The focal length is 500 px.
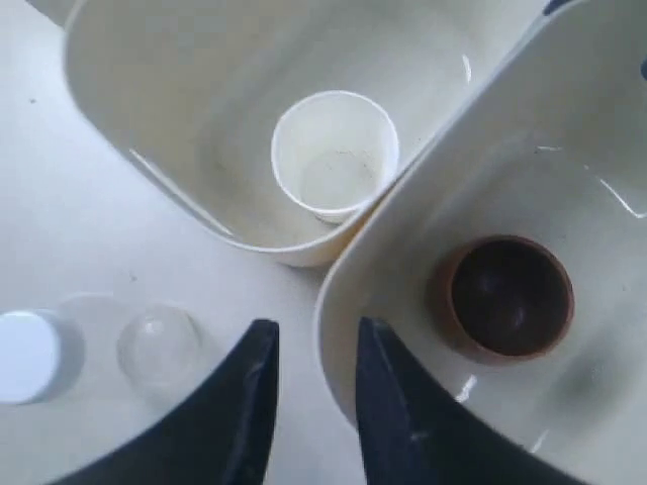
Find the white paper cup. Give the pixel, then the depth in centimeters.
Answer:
(336, 155), 36.6 centimeters

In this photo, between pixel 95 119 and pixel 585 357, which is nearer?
pixel 95 119

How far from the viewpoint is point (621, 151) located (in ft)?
1.063

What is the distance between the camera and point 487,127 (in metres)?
0.286

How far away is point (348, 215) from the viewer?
29.7 cm

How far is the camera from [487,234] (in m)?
0.347

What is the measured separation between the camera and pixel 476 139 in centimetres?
28.8

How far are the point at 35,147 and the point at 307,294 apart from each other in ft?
0.800

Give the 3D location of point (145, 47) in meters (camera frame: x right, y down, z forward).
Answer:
(-0.103, -0.101, 0.292)

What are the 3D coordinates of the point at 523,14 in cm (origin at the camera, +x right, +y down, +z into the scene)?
(11.9, -12.2, 29.8)

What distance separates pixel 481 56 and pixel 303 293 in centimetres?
21.0

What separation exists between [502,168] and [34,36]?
386mm

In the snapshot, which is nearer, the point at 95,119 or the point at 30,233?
the point at 95,119

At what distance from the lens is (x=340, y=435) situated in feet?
1.094

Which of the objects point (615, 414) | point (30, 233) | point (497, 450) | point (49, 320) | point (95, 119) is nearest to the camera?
point (497, 450)

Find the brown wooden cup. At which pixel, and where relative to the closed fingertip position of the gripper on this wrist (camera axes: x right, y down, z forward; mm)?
(506, 298), offset (121, 19, 207)

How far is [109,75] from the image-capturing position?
273mm

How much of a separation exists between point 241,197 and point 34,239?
0.526 feet

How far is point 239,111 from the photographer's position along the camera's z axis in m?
0.379
